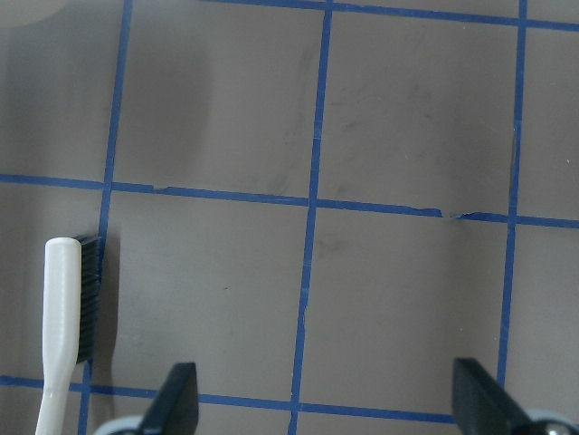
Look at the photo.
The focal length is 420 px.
Query: Does the end effector need a leftward or rightward shift to align with the white brush handle located at (63,257)?
Result: Left
Query: How far does the white brush handle located at (63,257) lie from the point of view of this shot? [centimeters]
Result: 44.1 cm
